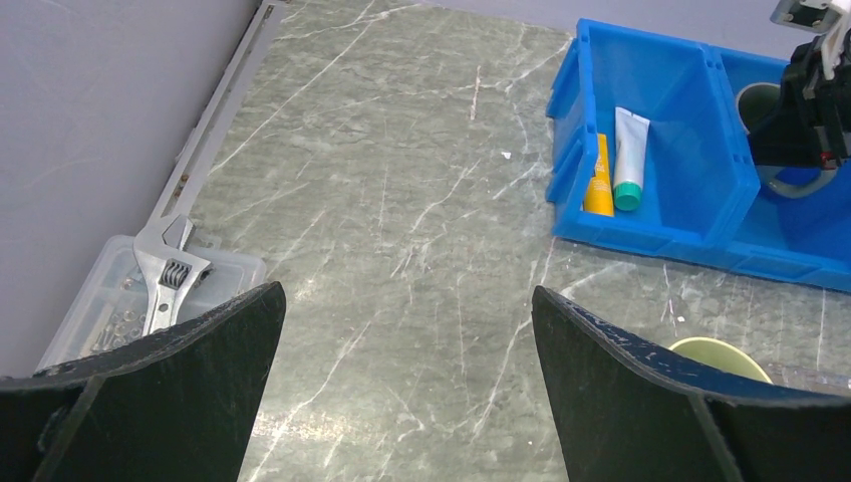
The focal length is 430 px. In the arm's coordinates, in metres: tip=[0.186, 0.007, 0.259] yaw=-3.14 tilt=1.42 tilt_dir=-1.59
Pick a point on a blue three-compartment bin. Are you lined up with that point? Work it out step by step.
Blue three-compartment bin: at (711, 220)
Going straight down, the gripper lands at: (376, 415)
Gap right in the image ≈ 0.306 m
Gap up in the image ≈ 0.174 m
Image right, in the arm's axes = (cos(yaw), sin(yaw)) = (cos(-3.14), sin(-3.14)) = (-1.000, -0.002)
Image up, in the arm's axes = (-sin(yaw), cos(yaw)) = (0.002, -1.000)
Move = gap right * image right + gap up * image up = 0.306 * (-1.000, -0.002) + 0.174 * (0.002, -1.000) = (-0.306, -0.175) m
Target = tip + move = (0.186, 0.007) + (-0.306, -0.175) = (-0.120, -0.168) m
Length of the move = sqrt((-0.306)^2 + (-0.175)^2) = 0.353 m
Lined up (within 0.02 m)? 0.353 >= 0.02, so no
